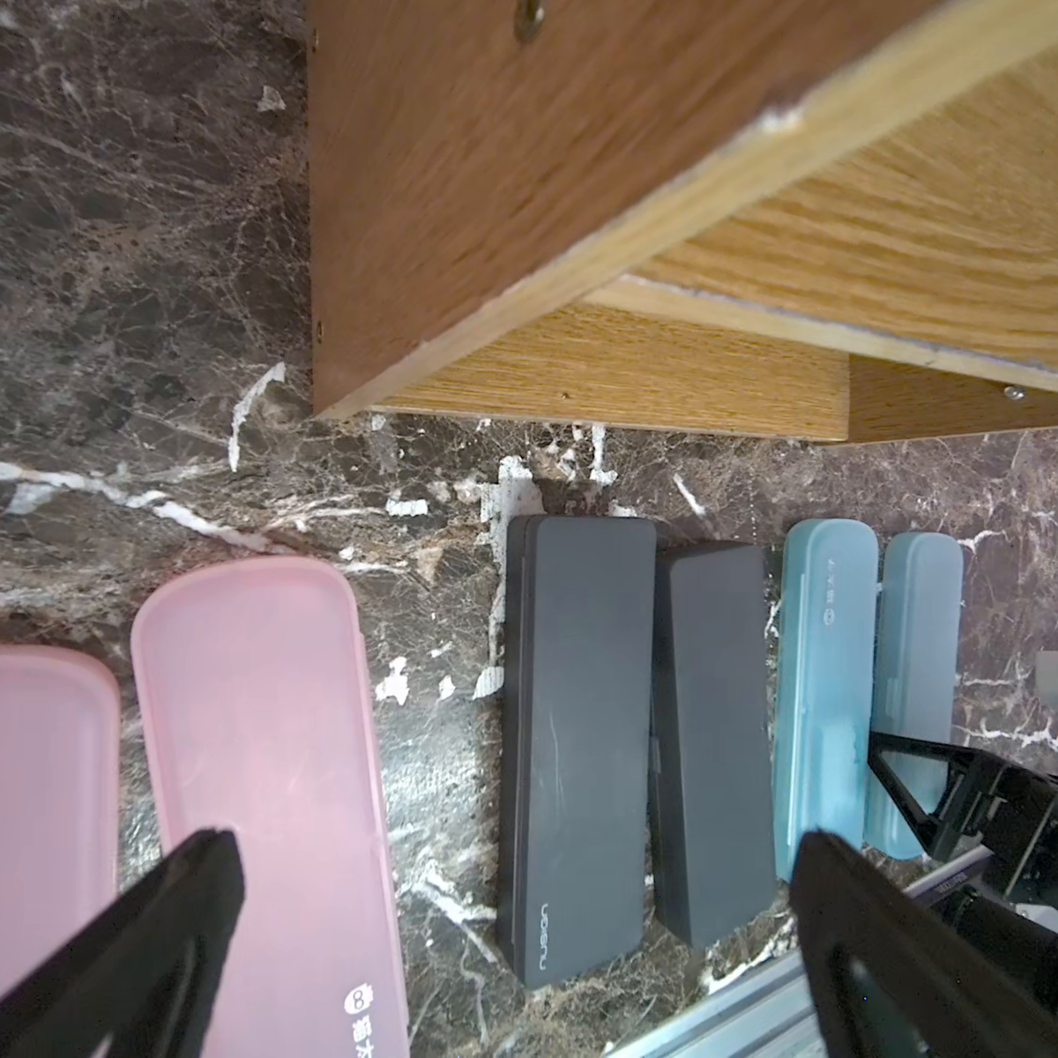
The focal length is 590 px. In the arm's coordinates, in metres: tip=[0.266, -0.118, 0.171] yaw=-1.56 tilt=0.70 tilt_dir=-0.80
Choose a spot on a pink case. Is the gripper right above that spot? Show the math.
Pink case: pixel (247, 641)
Where the gripper would land: (316, 674)
Offset right in the picture: about -0.023 m
Offset up in the picture: about 0.013 m
Picture right, in the arm's axes = (cos(yaw), sin(yaw)) = (cos(-1.56), sin(-1.56)) = (0.011, -1.000)
Picture up, in the arm's axes = (-sin(yaw), cos(yaw)) = (1.000, 0.011)
Move = offset right * picture right + offset up * picture up = -0.023 * (0.011, -1.000) + 0.013 * (1.000, 0.011) = (0.013, 0.023) m
Target = tip + move = (0.266, -0.118) + (0.013, 0.023) = (0.279, -0.095) m
Length of the move = sqrt(0.013^2 + 0.023^2) = 0.026 m
Lined up (within 0.02 m)? 0.026 >= 0.02, so no
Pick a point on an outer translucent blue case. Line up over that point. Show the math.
Outer translucent blue case: pixel (829, 589)
Where the gripper would land: (316, 674)
Offset right in the picture: about 0.306 m
Offset up in the picture: about 0.011 m
Picture right, in the arm's axes = (cos(yaw), sin(yaw)) = (cos(-1.56), sin(-1.56)) = (0.011, -1.000)
Picture up, in the arm's axes = (-sin(yaw), cos(yaw)) = (1.000, 0.011)
Move = offset right * picture right + offset up * picture up = 0.306 * (0.011, -1.000) + 0.011 * (1.000, 0.011) = (0.014, -0.306) m
Target = tip + move = (0.266, -0.118) + (0.014, -0.306) = (0.280, -0.424) m
Length of the move = sqrt(0.014^2 + (-0.306)^2) = 0.306 m
Lined up before the move (within 0.02 m)? 0.306 >= 0.02, so no
